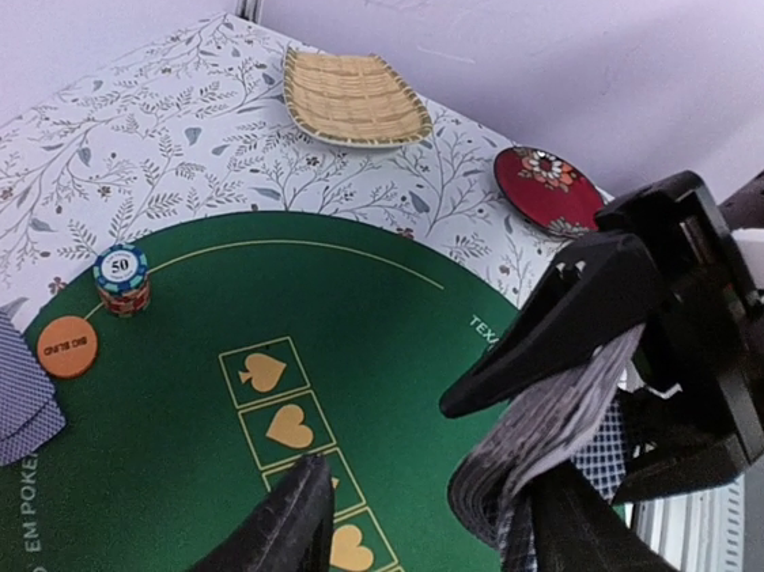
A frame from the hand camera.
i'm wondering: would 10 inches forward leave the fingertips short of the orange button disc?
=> no
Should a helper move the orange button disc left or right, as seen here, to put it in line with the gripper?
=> right
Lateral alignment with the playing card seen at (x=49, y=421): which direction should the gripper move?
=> left
